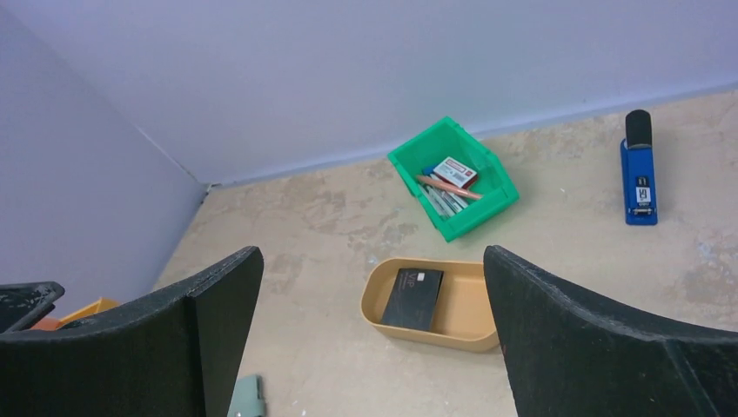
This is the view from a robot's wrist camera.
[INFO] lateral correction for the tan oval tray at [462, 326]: 10.9 centimeters to the right
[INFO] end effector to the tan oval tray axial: 10.3 centimeters
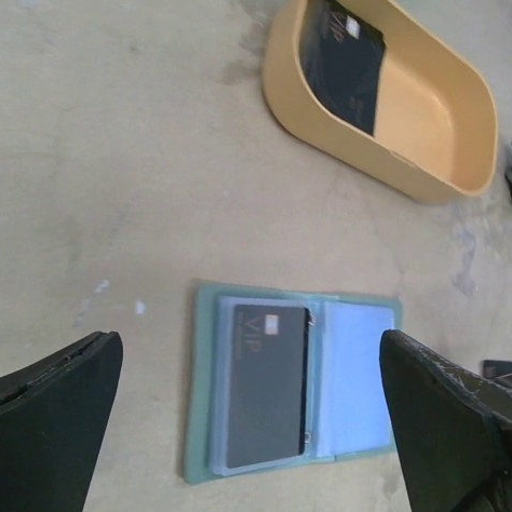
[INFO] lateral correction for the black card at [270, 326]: 0.7 centimeters to the right
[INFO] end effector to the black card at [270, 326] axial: 6.9 centimeters
